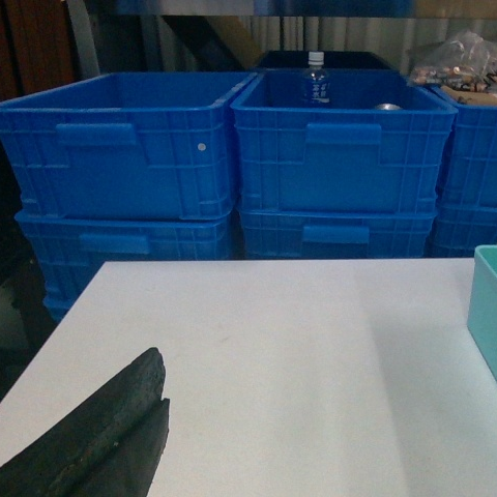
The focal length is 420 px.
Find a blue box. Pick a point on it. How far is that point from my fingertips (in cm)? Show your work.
Where the fingertips would meet: pixel (339, 353), depth: about 10.0 cm
Blue box: pixel (125, 145), depth: about 55.1 cm
Forward = object depth - fingertip depth = 55.1 - 10.0 = 45.1 cm
Right of the fingertips: about -24.3 cm
Down from the fingertips: about -17.2 cm
Distance = sqrt(forward^2 + right^2 + down^2) = sqrt(45.1^2 + (-24.3)^2 + (-17.2)^2) = 54.0 cm
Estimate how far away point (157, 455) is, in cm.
9.6
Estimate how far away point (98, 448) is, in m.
0.073
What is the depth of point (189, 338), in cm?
48.0
